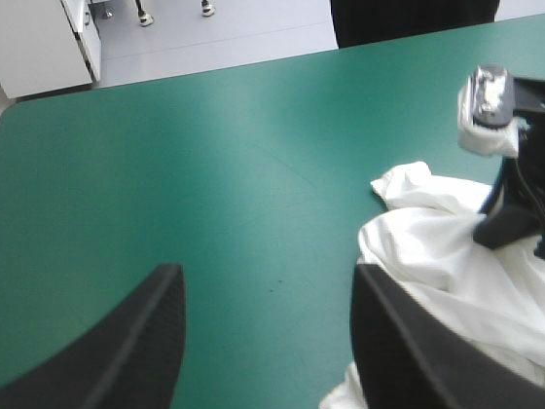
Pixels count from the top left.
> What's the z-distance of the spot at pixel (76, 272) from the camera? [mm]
The spot at pixel (76, 272) sits about 516 mm away.
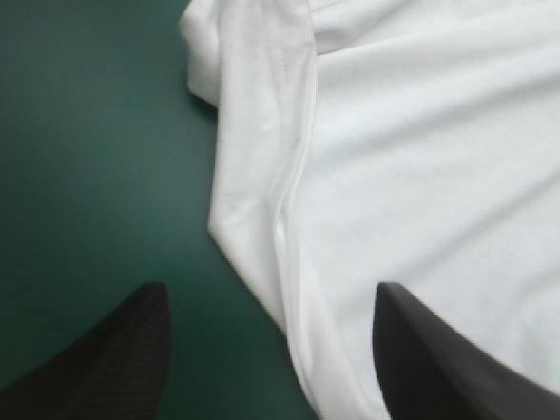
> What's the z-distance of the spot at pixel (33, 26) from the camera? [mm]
The spot at pixel (33, 26) sits about 240 mm away.
